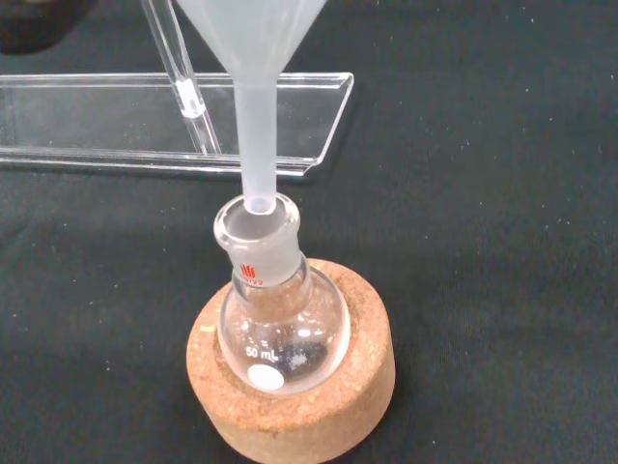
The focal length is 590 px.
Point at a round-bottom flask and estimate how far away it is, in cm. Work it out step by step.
Position in the image: (284, 323)
Edge pixels: (279, 194), (285, 393)
Apparent size = √((285 - 279)² + (393 - 194)²) = 199 px
Real size ≈ 6.9 cm
Depth = focal length × real size / apparent size = 590 × 6.9 / 199 = 20.5 cm
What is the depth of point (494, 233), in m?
0.283
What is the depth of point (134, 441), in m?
0.235
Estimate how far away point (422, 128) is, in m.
0.352
